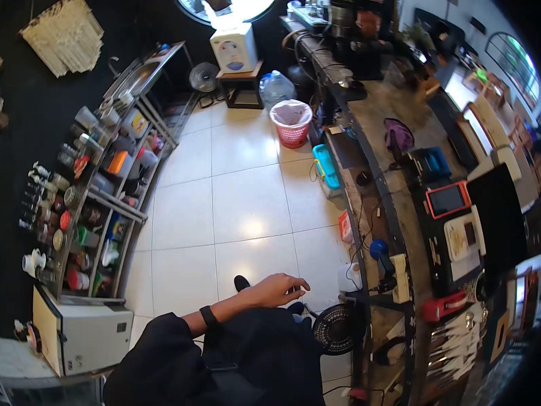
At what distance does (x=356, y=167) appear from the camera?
3.911 ft

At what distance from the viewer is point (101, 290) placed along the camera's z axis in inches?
51.49

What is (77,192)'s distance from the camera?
97.0cm

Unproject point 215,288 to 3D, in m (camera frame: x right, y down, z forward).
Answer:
(-0.422, 0.670, 1.494)

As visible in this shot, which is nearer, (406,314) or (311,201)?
(406,314)

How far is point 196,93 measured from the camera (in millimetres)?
2272

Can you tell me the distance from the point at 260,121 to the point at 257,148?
1.016 ft

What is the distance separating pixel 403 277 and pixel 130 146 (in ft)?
6.708

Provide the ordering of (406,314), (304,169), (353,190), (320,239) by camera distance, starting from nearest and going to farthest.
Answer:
(406,314) → (353,190) → (320,239) → (304,169)

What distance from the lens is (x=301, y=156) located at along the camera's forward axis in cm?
181.3

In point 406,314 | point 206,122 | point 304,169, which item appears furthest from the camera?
point 206,122

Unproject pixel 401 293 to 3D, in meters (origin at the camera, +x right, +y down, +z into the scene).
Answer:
(0.431, 0.286, 0.524)

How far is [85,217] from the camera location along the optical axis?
1.154 m

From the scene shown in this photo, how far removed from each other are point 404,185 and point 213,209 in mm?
1479

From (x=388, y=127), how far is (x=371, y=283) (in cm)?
75.3

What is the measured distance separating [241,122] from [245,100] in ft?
1.063

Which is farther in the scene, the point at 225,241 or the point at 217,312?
the point at 225,241

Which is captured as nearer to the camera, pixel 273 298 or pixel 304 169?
pixel 273 298

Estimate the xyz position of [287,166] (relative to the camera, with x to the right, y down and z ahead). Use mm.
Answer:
(152, -319, 1787)

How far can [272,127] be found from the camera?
6.611ft

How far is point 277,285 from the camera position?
1.400 ft

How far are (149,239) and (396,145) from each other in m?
2.006

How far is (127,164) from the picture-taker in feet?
4.650
